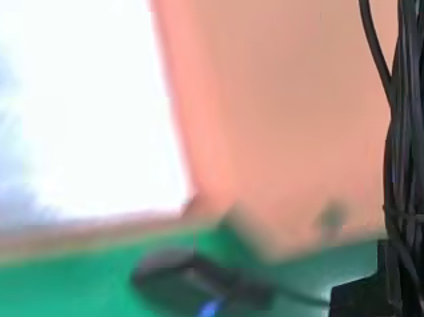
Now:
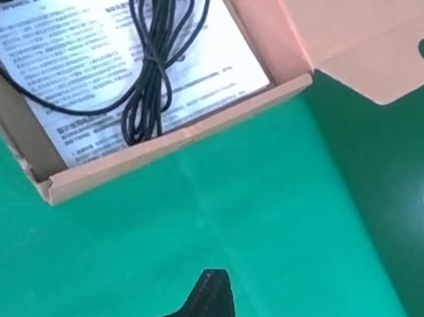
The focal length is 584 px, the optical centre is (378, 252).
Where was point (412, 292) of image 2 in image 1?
out of view
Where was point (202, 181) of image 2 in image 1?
out of view
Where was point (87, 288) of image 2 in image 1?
out of view
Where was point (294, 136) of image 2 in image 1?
out of view
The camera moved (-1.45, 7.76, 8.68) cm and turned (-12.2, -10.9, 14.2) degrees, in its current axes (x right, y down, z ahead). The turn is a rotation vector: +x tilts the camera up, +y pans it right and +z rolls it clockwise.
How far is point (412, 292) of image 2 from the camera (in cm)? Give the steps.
In image 1: out of view, so can't triangulate
Depth ≈ 48.2 cm
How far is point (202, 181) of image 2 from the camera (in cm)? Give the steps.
In image 1: out of view, so can't triangulate
Depth ≈ 40.2 cm
